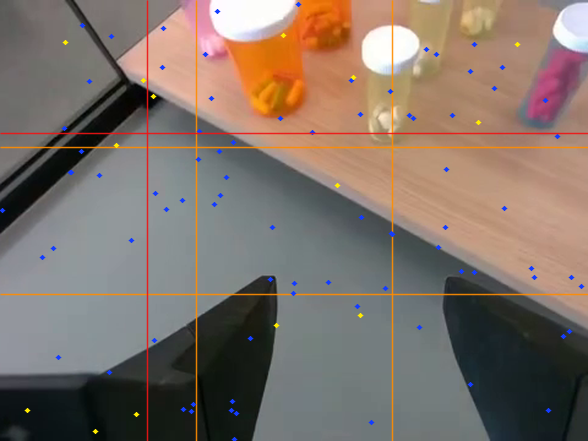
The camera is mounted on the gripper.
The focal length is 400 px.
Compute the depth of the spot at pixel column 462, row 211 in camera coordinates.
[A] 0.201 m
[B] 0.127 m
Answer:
A
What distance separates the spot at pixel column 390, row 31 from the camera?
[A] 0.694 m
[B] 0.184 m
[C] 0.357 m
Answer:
B
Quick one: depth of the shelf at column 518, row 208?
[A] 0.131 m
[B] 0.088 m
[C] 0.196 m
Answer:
C
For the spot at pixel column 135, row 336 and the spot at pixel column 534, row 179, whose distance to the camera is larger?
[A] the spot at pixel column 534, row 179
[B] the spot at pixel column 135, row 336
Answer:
B
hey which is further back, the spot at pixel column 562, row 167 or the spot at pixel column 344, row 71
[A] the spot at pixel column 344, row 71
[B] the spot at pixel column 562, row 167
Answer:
A
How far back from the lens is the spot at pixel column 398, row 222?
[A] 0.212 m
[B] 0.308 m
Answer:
A
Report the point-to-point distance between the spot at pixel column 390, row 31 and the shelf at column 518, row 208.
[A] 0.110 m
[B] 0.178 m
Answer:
A
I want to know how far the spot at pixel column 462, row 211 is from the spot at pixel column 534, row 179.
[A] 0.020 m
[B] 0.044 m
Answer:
B
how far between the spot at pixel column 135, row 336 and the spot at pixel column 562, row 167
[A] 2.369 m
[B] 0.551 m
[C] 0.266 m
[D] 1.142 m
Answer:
C
